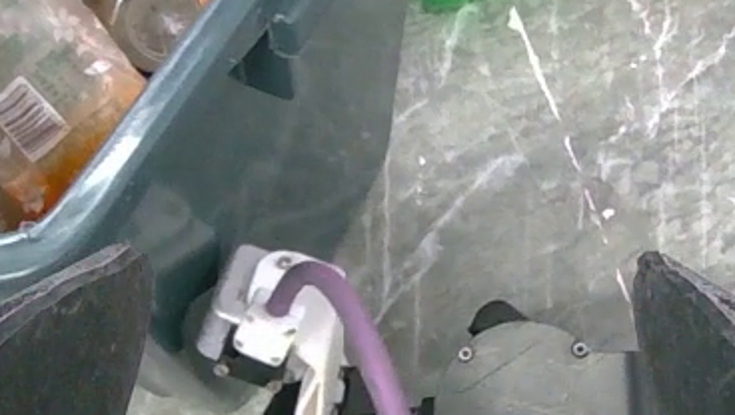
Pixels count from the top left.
[request] Estimate the camera's range to point [332, 364].
1) 31.5 centimetres
2) 55.2 centimetres
[reply] 1) 31.5 centimetres
[request] Estimate the camera's range to point [584, 78].
1) 13.0 centimetres
2) 60.6 centimetres
3) 28.0 centimetres
[reply] 2) 60.6 centimetres
[request] Estimate the camera's range to point [28, 4].
1) 37.7 centimetres
2) 20.6 centimetres
[reply] 1) 37.7 centimetres
[request] Estimate the camera's range to point [684, 118].
1) 59.1 centimetres
2) 108.5 centimetres
3) 199.1 centimetres
[reply] 1) 59.1 centimetres
[request] Estimate the camera's range to point [106, 96].
1) 39.8 centimetres
2) 156.3 centimetres
3) 78.9 centimetres
4) 309.6 centimetres
[reply] 1) 39.8 centimetres
[request] Estimate the camera's range to point [342, 108].
1) 39.6 centimetres
2) 85.3 centimetres
3) 396.8 centimetres
4) 184.0 centimetres
[reply] 1) 39.6 centimetres
[request] Tell me the distance from the viewpoint to point [552, 282].
1) 54.5 centimetres
2) 110.8 centimetres
3) 157.9 centimetres
4) 77.7 centimetres
[reply] 1) 54.5 centimetres
